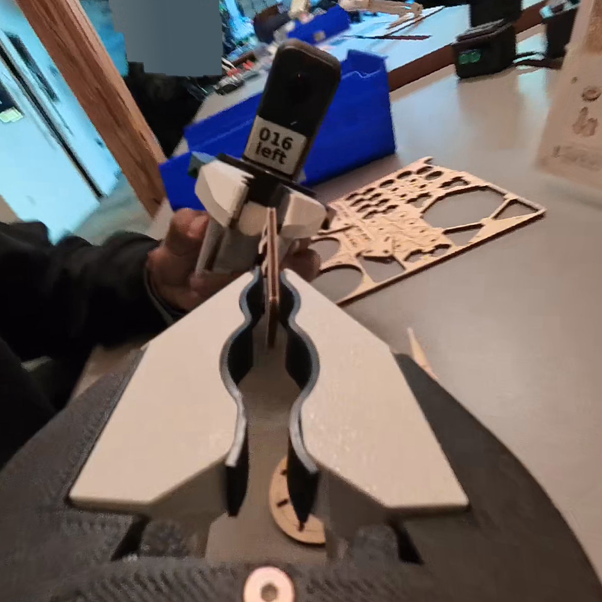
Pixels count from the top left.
> Estimate the true distance between point <294, 7> and point <124, 197>.
around 320.6 cm
> Estimate the true distance between point <432, 14> and point <24, 82>.
around 510.8 cm
> Estimate the true distance between point <227, 432> and point <438, 468>.
around 3.7 cm
> Of point <294, 7> and point <227, 432>, which one is farther from the camera?
point <294, 7>
> Need depth of point <432, 14> from the camera.
around 112.5 cm
> How far back from the lens is point <24, 82>?
around 447.6 cm
> Camera distance of point <124, 197>?
around 472.8 cm
